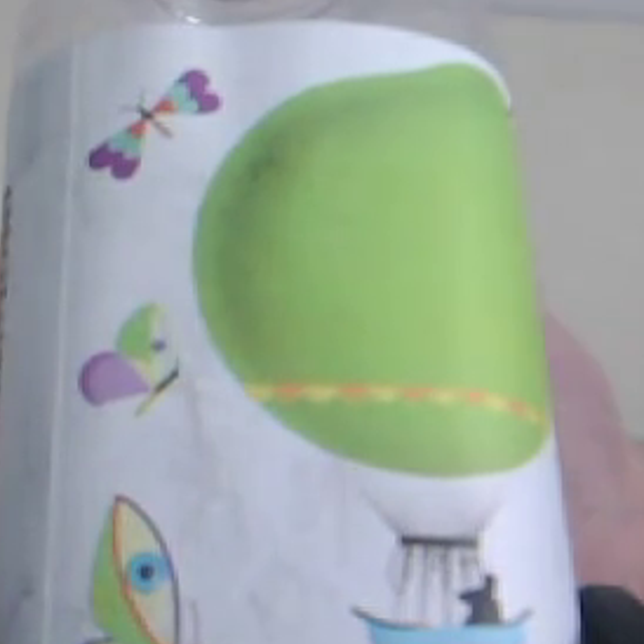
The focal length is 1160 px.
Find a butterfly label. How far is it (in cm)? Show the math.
Pixel: (118, 156)
Edges: (98, 170), (210, 80)
Size in pixels = sqrt((210 - 98)**2 + (170 - 80)**2) = 144 px
True size ~ 1.3 cm
Depth = focal length * true size / size in pixels = 1160 * 1.3 / 144 = 10.5 cm
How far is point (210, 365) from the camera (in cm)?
9.7
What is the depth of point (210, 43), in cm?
10.9
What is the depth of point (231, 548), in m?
0.09
